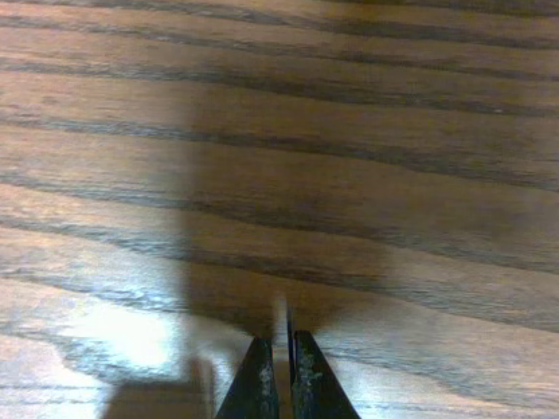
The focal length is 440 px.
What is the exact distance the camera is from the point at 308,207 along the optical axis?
99 millimetres

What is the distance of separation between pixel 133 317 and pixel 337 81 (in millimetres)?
72

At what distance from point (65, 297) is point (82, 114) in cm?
4.3

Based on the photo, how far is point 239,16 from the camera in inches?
3.63

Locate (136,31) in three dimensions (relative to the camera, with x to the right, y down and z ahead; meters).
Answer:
(-0.031, -0.038, 0.093)

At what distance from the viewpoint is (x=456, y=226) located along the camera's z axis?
0.325ft

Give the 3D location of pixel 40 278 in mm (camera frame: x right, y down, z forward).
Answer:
(-57, 17, 102)

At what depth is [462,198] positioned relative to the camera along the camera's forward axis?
0.321 ft

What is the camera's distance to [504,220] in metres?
0.099

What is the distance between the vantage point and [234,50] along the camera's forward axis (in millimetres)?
93

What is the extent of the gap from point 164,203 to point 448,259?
6.6cm

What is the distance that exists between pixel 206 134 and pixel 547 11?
0.076m

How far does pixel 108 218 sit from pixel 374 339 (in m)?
0.069

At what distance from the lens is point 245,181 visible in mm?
98

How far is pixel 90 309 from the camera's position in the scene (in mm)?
103

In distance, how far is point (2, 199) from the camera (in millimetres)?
99

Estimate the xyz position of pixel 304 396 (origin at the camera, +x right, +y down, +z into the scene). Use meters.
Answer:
(0.004, 0.031, 0.071)

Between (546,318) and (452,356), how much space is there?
2.3cm
